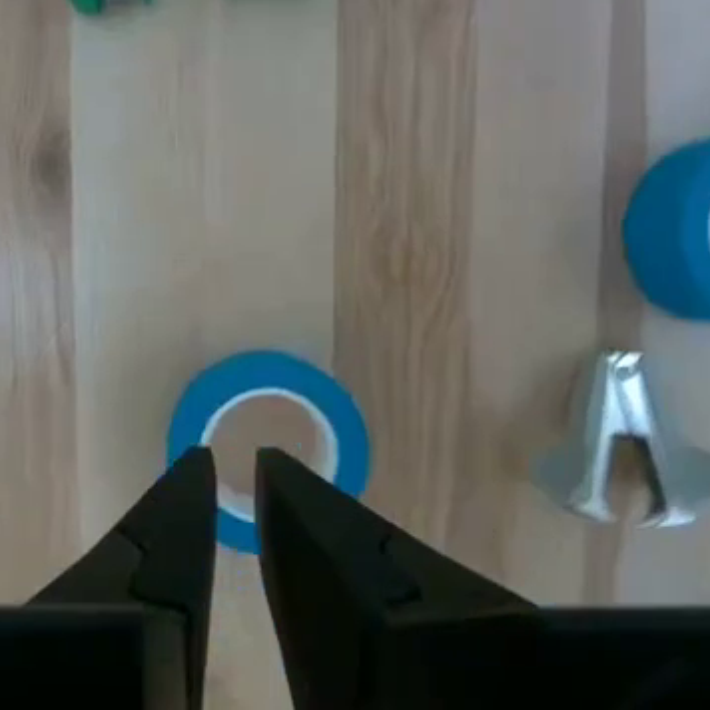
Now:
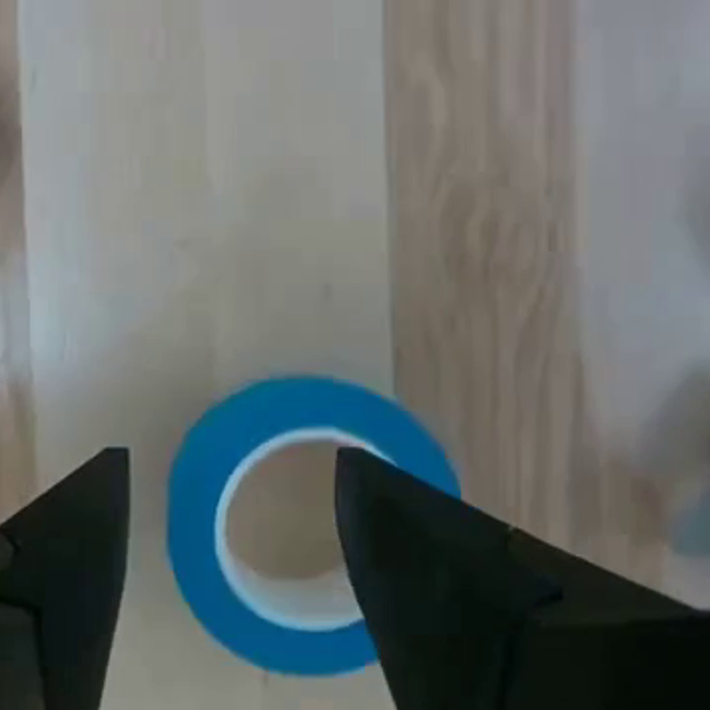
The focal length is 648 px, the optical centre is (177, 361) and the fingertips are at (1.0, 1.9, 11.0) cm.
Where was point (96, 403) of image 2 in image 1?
[120, 366]
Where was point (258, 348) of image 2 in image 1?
[235, 328]
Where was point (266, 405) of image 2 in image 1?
[239, 370]
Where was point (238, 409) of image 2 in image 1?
[219, 373]
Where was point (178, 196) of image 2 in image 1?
[182, 217]
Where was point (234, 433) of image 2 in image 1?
[215, 389]
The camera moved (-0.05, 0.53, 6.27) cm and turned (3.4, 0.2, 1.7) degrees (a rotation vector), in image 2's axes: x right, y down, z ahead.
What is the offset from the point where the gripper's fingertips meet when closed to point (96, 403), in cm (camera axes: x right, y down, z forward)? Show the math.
Match in image 1: (120, 366)
Lens distortion: small
With the camera's turn undone = (120, 366) rotated by (-3.4, -0.2, -1.7) degrees = (118, 406)
Parallax in x = 118 - 96 = 22 px
Pixels from centre = 118 - 177 = -59 px
Depth = (focal length * move right - pixels from centre * move ahead) / parallax = (648 * (-0.05) - (-59) * 6.27) / 22 = (-32.4 - (-369.93)) / 22 = 337.53 / 22 = 15.3 cm
Right of the camera = (x - centre x) * depth / focal length = (96 - 177) * 15.3 / 648 = -1.9 cm
Down from the camera = (y - centre y) * depth / focal length = (403 - 361) * 15.3 / 648 = 1.0 cm
From the fingertips = (right, down, depth) - fingertips = (-1.9, 1.0, 15.3) - (1.0, 1.9, 11.0) = (-2.9, -0.9, 4.3) cm
If I closed now, would that point be between the fingertips? no
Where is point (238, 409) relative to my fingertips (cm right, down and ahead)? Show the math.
Match in image 1: (219, 373)
Lens distortion: small
With the camera's turn undone = (219, 373) rotated by (-3.4, -0.2, -1.7) degrees = (218, 410)
Parallax in x = 218 - 238 = -20 px
Pixels from centre = 218 - 177 = 41 px
Depth = (focal length * move right - pixels from centre * move ahead) / parallax = (648 * (-0.05) - 41 * 6.27) / (-20) = (-32.4 - 257.07) / (-20) = -289.47 / (-20) = 14.5 cm
Right of the camera = (x - centre x) * depth / focal length = (238 - 177) * 14.5 / 648 = 1.4 cm
Down from the camera = (y - centre y) * depth / focal length = (409 - 361) * 14.5 / 648 = 1.1 cm
From the fingertips = (right, down, depth) - fingertips = (1.4, 1.1, 14.5) - (1.0, 1.9, 11.0) = (0.4, -0.8, 3.5) cm
If I closed now, would that point be between the fingertips? no
